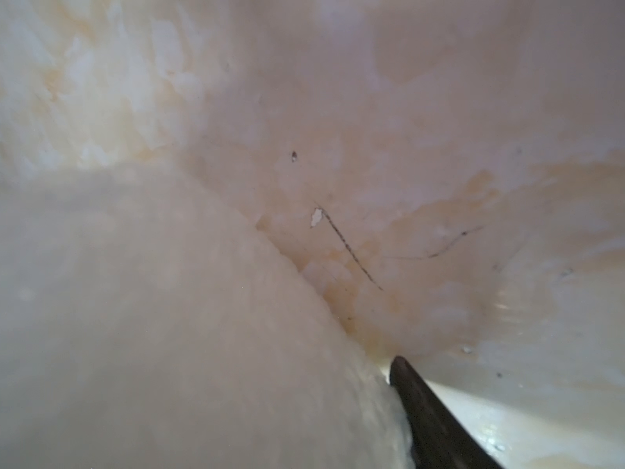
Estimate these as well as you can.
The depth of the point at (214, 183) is 4.1 inches.
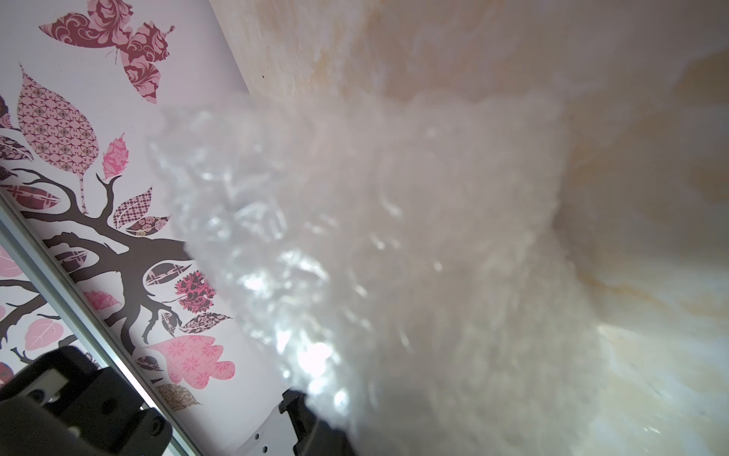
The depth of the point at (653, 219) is 2.7 inches.
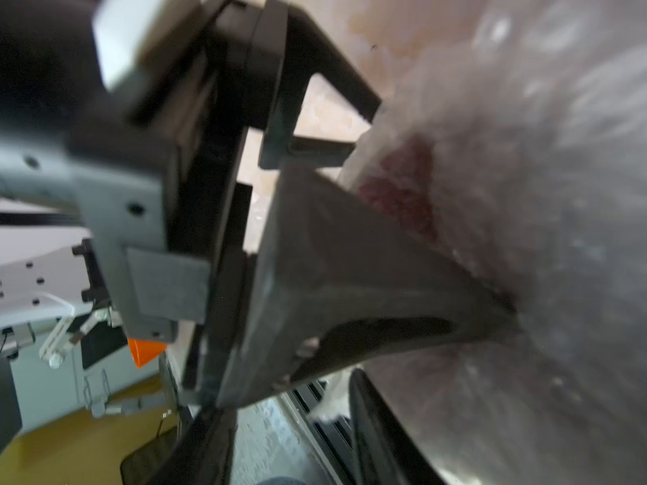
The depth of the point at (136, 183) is 1.6 inches.
